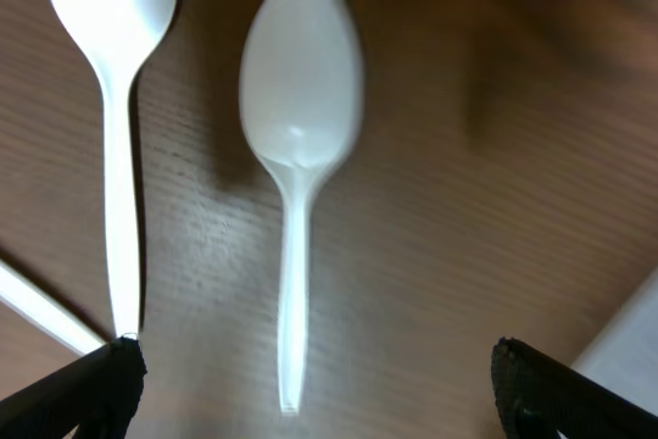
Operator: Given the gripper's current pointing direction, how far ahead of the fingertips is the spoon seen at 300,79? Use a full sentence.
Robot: To be level with the spoon seen at 300,79, the gripper must still advance 0.063 meters.
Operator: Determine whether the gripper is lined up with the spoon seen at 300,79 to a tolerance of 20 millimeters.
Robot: no
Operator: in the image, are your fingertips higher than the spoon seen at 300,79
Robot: No.
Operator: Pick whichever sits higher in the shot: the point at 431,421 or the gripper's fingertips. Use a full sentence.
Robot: The gripper's fingertips are higher in the shot.
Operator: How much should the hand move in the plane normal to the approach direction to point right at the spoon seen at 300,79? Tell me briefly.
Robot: Move the gripper 0.003 meters left and 0.057 meters up.
